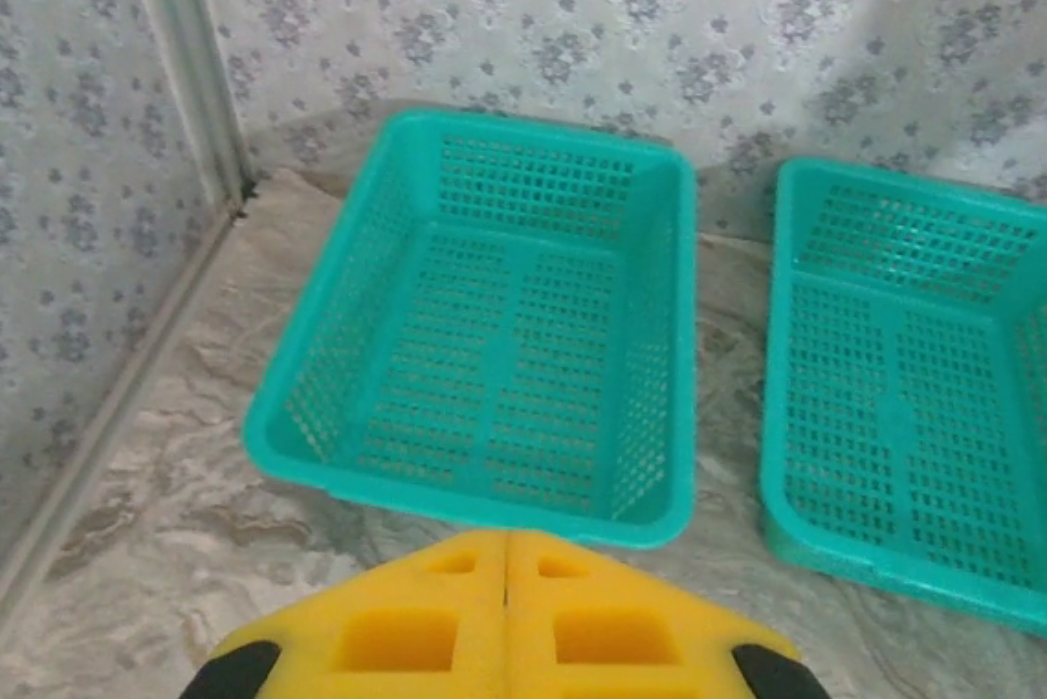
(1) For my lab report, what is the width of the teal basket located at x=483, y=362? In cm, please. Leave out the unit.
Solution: 26.1
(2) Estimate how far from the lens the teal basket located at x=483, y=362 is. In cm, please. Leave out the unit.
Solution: 57.9
